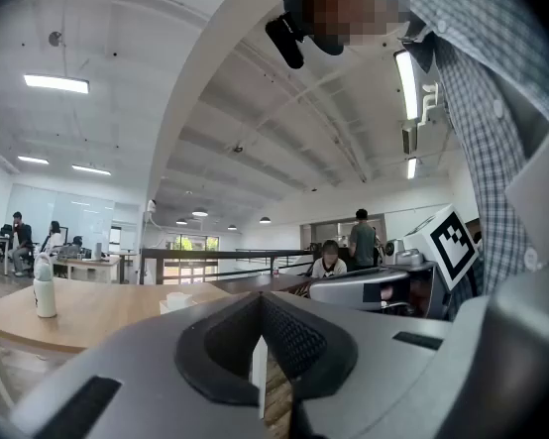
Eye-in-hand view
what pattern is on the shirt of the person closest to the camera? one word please checkered
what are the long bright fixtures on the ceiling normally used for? they're used to light up the room.
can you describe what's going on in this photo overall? it's a wide-angle view of a bright indoor workspace with white walls and ceiling, seen from just behind a grey and black gripper. a wooden table is on the left, and several people are around the room. someone is standing very close on the right with their face blurred out.
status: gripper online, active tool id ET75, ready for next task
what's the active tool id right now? the active tool id is ET75.
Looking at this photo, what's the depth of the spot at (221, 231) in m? 6.40
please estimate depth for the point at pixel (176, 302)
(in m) 0.46
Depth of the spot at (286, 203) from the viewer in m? 6.67
